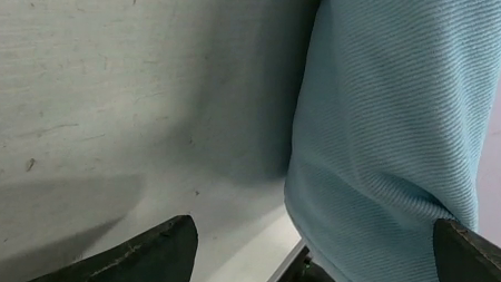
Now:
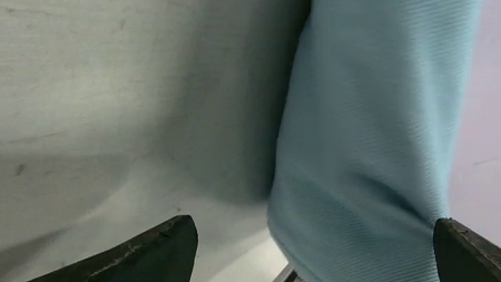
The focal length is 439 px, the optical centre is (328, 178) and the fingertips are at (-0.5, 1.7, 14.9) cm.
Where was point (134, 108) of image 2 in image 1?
[150, 91]
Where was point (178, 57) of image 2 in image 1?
[196, 33]
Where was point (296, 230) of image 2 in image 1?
[312, 216]
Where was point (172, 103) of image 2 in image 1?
[190, 83]
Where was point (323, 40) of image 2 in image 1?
[343, 26]
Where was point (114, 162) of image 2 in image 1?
[131, 149]
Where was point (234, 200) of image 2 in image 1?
[251, 180]
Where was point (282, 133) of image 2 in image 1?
[298, 115]
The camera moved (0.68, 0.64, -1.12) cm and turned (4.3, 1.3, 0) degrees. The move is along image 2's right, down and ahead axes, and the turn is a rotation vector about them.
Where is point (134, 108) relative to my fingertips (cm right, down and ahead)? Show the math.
In image 1: (150, 91)
Lens distortion: small
With the camera's turn undone = (150, 91) rotated by (-4.3, -1.3, 0) degrees = (141, 124)
Parallax in y = 124 − 108 = 16 px
Pixels from centre = 124 − 178 = -54 px
Depth = (focal length × move down − pixels from centre × move ahead) / parallax = (439 × 0.64 − (-54) × (-1.12)) / 16 = (280.96 − 60.48) / 16 = 220.48 / 16 = 13.8 cm
Right of the camera = (x − centre x) × depth / focal length = (134 − 328) × 13.8 / 439 = -6.1 cm
Down from the camera = (y − centre y) × depth / focal length = (108 − 178) × 13.8 / 439 = -2.2 cm
From the fingertips = (right, down, depth) − fingertips = (-6.1, -2.2, 13.8) − (-0.5, 1.7, 14.9) = (-5.6, -3.9, -1.1) cm
Is that point where the fingertips would close? no
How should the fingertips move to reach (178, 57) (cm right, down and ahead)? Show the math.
In image 1: (196, 33)
Lens distortion: small
With the camera's turn undone = (196, 33) rotated by (-4.3, -1.3, 0) degrees = (188, 68)
Parallax in y = 68 − 57 = 11 px
Pixels from centre = 68 − 178 = -110 px
Depth = (focal length × move down − pixels from centre × move ahead) / parallax = (439 × 0.64 − (-110) × (-1.12)) / 11 = (280.96 − 123.2) / 11 = 157.76 / 11 = 14.3 cm
Right of the camera = (x − centre x) × depth / focal length = (178 − 328) × 14.3 / 439 = -4.9 cm
Down from the camera = (y − centre y) × depth / focal length = (57 − 178) × 14.3 / 439 = -3.9 cm
From the fingertips = (right, down, depth) − fingertips = (-4.9, -3.9, 14.3) − (-0.5, 1.7, 14.9) = (-4.4, -5.6, -0.6) cm
Is that point where the fingertips would close? no
